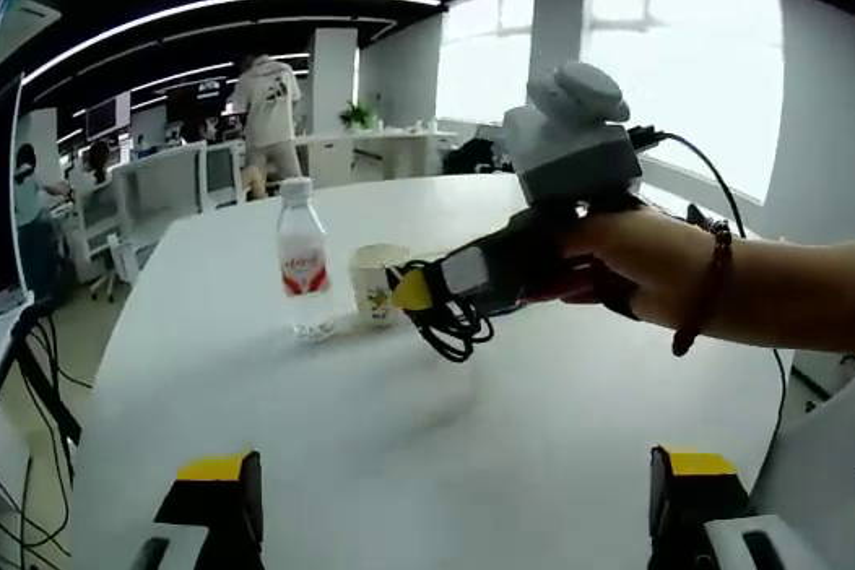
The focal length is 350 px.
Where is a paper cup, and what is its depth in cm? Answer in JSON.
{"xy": [373, 293], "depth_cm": 36.6}
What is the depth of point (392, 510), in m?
0.21
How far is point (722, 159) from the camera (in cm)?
160.6
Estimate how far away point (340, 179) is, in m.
3.02
